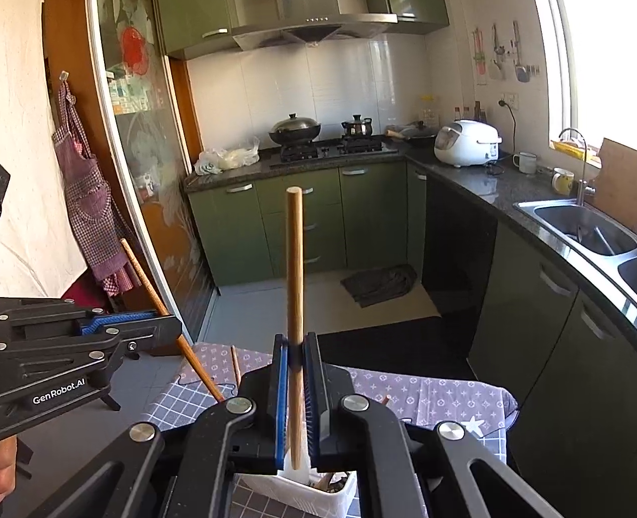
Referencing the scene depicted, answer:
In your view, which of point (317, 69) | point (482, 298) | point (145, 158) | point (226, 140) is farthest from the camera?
point (226, 140)

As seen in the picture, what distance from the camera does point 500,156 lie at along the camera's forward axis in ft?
4.492

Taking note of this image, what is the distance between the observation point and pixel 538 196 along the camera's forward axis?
37.15 inches

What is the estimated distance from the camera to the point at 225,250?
6.059ft

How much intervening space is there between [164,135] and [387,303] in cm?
159.3

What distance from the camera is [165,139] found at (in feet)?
4.769

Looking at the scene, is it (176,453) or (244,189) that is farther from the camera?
(244,189)

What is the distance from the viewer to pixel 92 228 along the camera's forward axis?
1027 millimetres

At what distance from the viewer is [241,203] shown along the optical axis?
1701mm

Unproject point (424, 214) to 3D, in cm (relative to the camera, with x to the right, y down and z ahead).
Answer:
(56.9, -24.0, 157.5)

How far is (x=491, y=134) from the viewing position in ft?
3.977

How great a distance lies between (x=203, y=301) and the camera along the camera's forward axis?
176.6 cm

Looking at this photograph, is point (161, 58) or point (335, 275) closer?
point (161, 58)

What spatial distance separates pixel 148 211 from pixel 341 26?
147.7cm

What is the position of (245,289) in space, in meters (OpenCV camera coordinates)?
(-0.484, 0.202, 2.019)

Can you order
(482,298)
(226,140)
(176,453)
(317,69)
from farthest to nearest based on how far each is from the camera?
1. (226,140)
2. (317,69)
3. (482,298)
4. (176,453)

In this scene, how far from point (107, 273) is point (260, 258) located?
96.4 centimetres

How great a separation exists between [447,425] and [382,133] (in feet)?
7.433

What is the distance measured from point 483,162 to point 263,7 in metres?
1.665

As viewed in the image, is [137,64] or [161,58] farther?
[161,58]

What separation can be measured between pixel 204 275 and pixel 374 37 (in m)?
2.017

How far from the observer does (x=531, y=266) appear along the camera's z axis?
73.3 centimetres

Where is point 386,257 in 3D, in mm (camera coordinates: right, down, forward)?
(442, -10, 1989)
